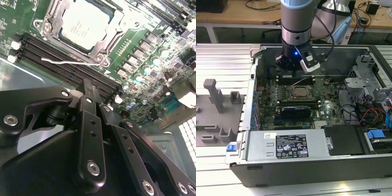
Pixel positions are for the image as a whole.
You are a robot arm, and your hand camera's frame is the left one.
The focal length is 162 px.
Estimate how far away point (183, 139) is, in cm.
19.4
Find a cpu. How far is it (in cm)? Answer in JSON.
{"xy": [79, 23], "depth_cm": 17.2}
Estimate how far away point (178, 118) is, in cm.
21.2
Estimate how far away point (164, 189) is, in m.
0.081
